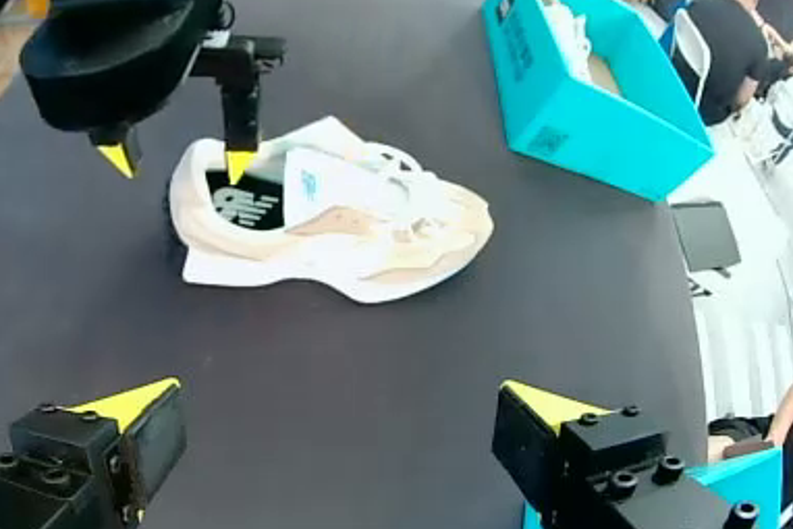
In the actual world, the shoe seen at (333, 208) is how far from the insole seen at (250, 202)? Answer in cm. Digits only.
8.0
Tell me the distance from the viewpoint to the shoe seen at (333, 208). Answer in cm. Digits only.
32.5
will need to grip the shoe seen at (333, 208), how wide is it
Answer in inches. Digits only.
5.2
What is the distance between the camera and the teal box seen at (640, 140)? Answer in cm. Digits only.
46.1
